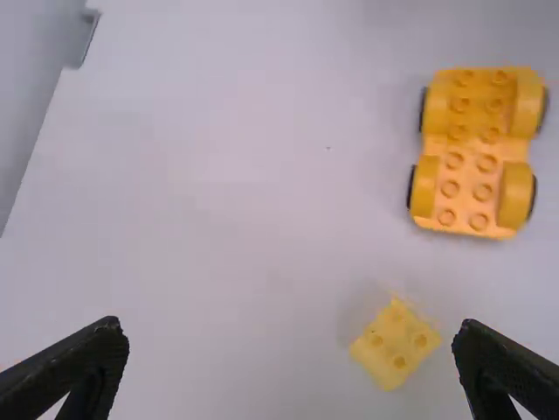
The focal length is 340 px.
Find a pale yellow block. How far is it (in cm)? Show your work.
Position in the image: (396, 343)
Endpoints: (367, 372), (420, 316)
Apparent size = √((420 - 367)² + (372 - 316)²) = 77 px
Real size ≈ 4.4 cm
Distance from the camera = focal length · real size / apparent size = 340 · 4.4 / 77 = 19.4 cm
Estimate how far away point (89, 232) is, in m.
0.315
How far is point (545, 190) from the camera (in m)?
0.189
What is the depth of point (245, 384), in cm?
23.7
